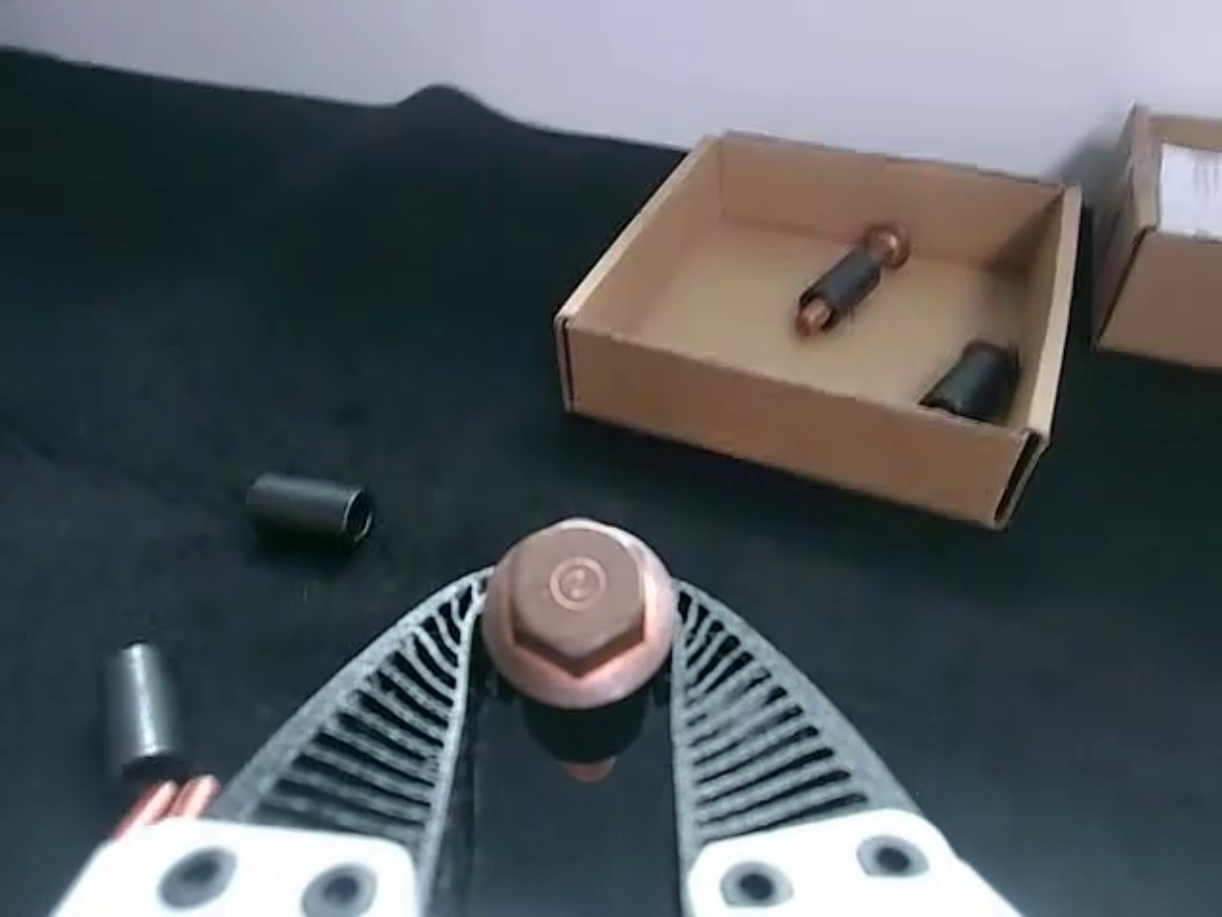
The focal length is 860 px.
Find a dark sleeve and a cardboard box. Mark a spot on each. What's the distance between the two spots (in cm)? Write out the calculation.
Dark sleeve: at (308, 509), depth ≈ 26.3 cm
Cardboard box: at (764, 411), depth ≈ 27.2 cm
Offset across the image ≈ 14.3 cm
Depth offset = 27.2 − 26.3 = 0.9 cm
Straight-line distance = √(offset across the image² + depth offset²) = √(14.3² + 0.9²) = 14.3 cm
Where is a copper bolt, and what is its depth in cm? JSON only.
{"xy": [579, 608], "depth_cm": 11.0}
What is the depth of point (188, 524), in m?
0.28
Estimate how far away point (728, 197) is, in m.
0.40
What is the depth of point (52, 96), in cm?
56.5
